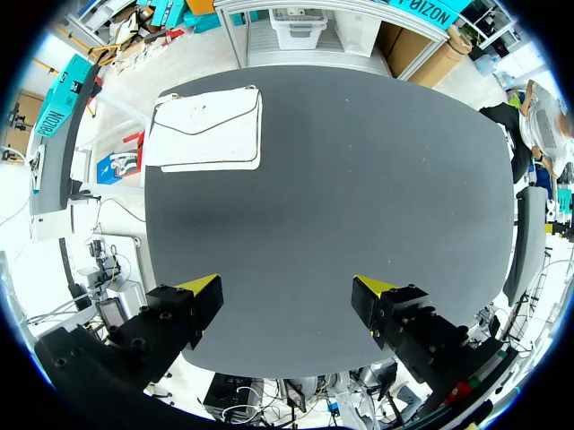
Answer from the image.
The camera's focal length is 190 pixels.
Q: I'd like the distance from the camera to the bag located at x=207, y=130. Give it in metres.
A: 0.250 meters
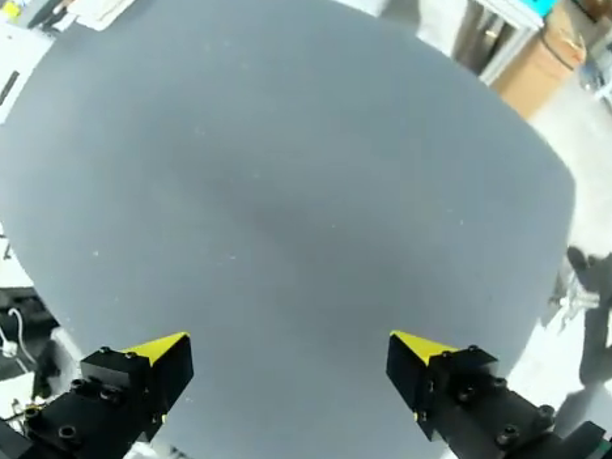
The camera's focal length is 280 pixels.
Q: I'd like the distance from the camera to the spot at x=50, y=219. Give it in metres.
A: 0.312 meters
